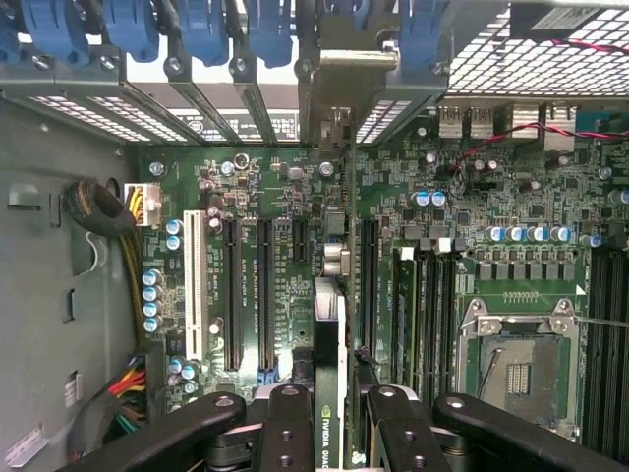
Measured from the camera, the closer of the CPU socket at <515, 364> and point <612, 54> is point <612, 54>.
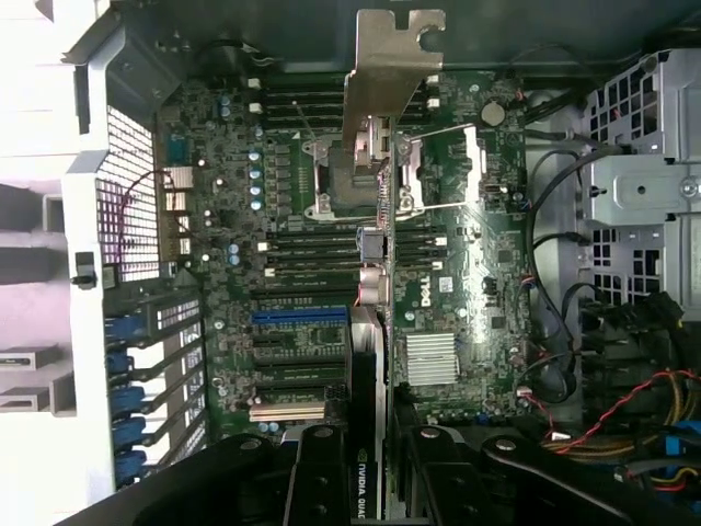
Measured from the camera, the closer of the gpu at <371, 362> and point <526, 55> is the gpu at <371, 362>.
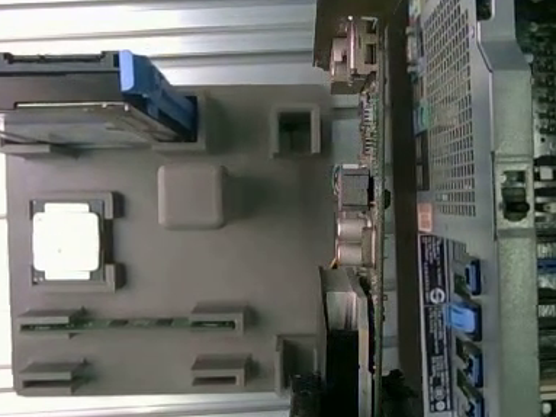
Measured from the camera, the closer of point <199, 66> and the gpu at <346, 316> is the gpu at <346, 316>.
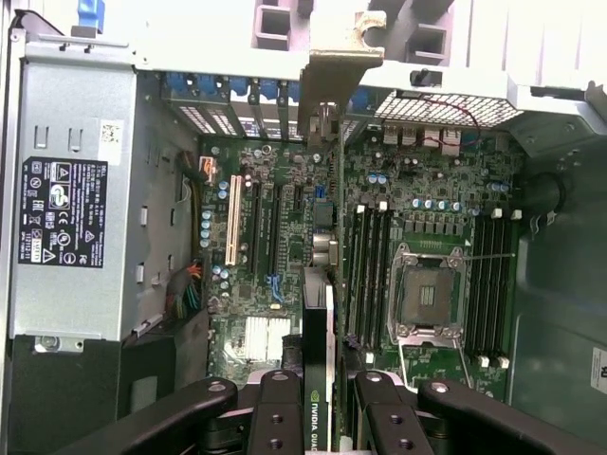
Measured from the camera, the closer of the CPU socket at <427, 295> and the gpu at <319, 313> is the gpu.
